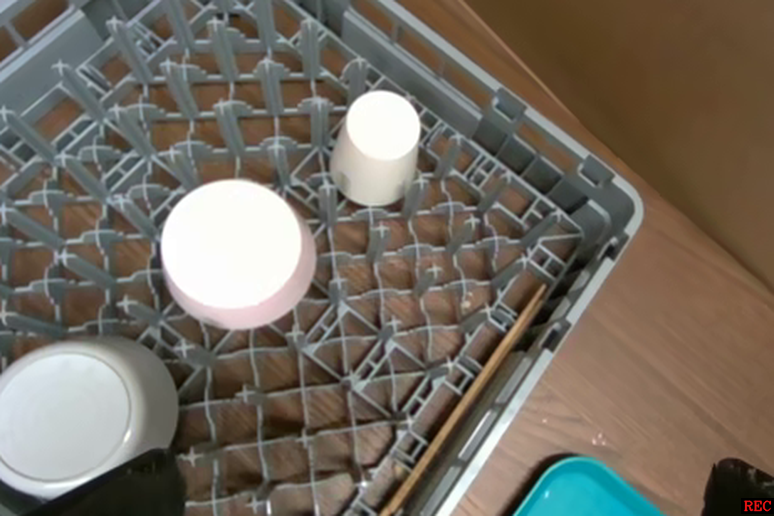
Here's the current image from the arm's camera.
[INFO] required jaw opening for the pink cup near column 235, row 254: 11 cm
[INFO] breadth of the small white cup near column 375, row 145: 6 cm
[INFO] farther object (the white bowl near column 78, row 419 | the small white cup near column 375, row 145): the small white cup
